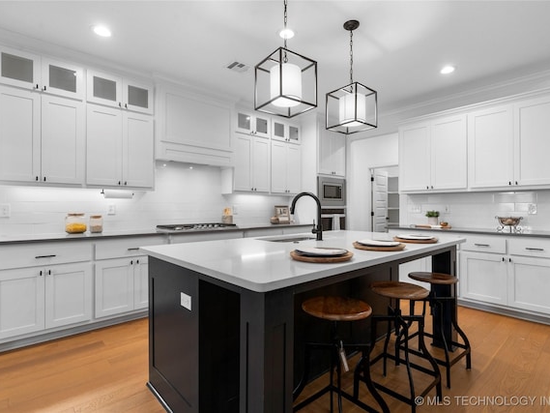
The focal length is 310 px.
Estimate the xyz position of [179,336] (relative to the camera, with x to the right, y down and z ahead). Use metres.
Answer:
(-0.50, 0.68, 1.67)

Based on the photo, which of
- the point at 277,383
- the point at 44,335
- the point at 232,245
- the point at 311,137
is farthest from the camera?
the point at 311,137

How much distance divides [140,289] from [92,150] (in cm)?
150

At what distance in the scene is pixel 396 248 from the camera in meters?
1.87

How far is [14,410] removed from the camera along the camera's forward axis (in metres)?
1.86

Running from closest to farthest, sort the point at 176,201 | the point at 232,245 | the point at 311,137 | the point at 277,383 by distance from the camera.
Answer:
the point at 277,383, the point at 232,245, the point at 176,201, the point at 311,137

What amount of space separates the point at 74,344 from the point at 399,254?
275cm

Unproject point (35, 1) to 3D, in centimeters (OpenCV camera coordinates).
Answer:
(-179, -153, 239)

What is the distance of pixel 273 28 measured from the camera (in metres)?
2.68

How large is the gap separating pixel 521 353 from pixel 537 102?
8.44ft

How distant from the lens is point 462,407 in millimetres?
1822

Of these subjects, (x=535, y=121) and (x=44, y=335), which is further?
(x=535, y=121)

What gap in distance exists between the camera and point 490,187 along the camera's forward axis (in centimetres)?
364

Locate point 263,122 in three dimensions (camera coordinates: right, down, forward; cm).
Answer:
(-17, -128, 480)

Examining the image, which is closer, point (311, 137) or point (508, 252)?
point (508, 252)

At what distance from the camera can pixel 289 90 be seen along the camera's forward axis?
6.42ft

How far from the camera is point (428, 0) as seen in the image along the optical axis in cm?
231

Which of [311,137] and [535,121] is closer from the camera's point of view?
[535,121]

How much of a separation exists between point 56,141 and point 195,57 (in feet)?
5.13

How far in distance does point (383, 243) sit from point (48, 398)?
2275 millimetres

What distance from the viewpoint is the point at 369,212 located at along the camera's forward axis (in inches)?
226

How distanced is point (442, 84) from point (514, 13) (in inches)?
57.9

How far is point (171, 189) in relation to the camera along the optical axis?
13.5ft
